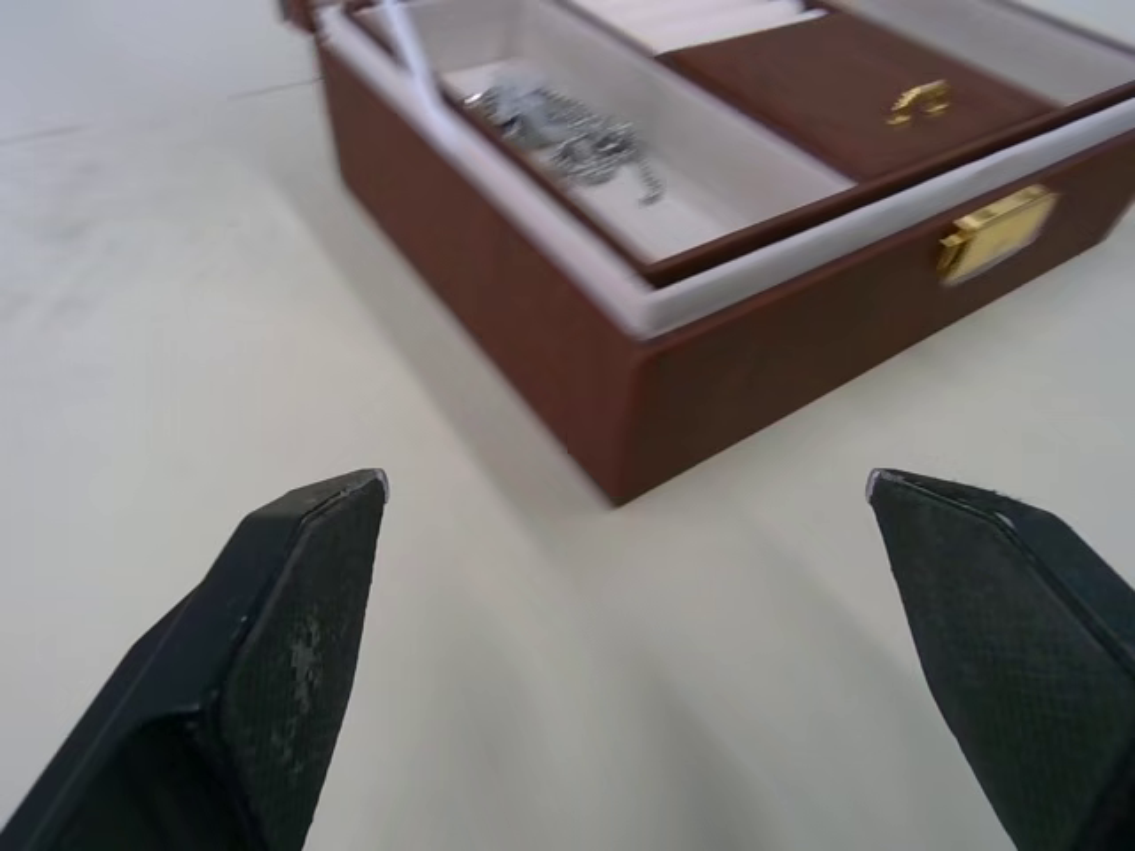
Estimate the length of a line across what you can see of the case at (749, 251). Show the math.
Physical size ~ 22.3 cm
Edge pixels: (405, 251), (1079, 251)
Size in the image = 1079 - 405 = 674 px
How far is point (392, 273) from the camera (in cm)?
22.1
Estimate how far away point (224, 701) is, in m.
0.055
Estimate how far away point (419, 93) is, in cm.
17.1
